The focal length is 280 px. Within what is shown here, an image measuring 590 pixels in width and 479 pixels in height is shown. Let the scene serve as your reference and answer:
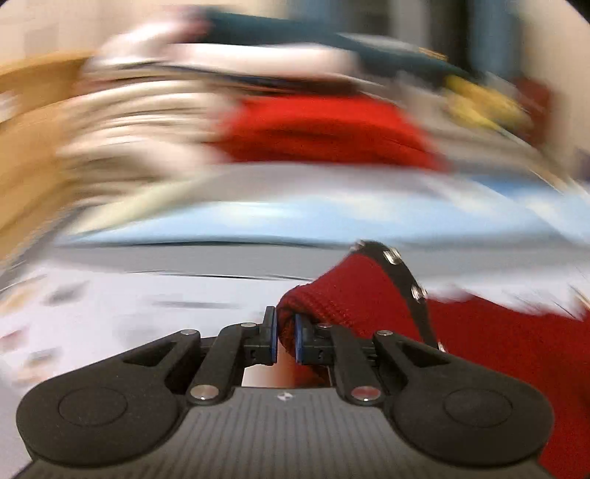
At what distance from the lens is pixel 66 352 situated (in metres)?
0.258

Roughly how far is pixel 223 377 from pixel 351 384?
1.34 inches

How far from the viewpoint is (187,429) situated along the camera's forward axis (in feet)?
0.151

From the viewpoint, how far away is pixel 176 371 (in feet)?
0.232

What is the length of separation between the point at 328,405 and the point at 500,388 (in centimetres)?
4.9

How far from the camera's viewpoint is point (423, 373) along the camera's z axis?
64mm

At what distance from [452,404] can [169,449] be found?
64 millimetres

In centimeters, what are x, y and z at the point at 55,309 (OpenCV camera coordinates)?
(-37.1, 10.2, 31.4)

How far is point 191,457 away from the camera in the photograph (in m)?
0.038

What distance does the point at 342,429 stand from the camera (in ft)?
0.158

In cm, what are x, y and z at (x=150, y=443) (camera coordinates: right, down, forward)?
(-2.7, 4.0, 3.9)

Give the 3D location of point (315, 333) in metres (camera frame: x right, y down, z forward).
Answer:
(0.012, 0.036, 0.109)

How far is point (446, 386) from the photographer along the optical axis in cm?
5.6

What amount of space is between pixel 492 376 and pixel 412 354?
0.101ft

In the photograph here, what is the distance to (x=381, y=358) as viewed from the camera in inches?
3.33

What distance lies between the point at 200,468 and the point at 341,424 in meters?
0.031

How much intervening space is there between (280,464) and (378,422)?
0.024m

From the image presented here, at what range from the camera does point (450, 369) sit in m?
0.063
